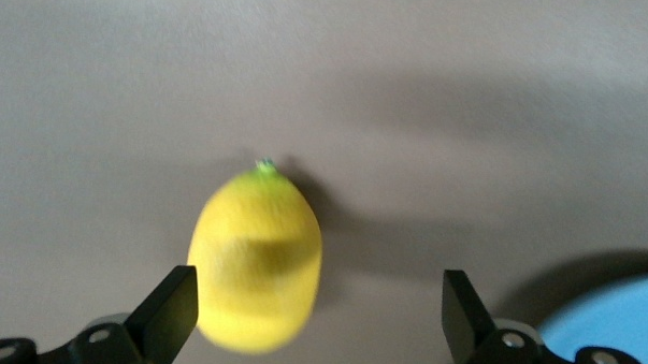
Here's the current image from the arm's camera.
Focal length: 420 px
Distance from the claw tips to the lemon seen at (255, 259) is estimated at 3 cm.
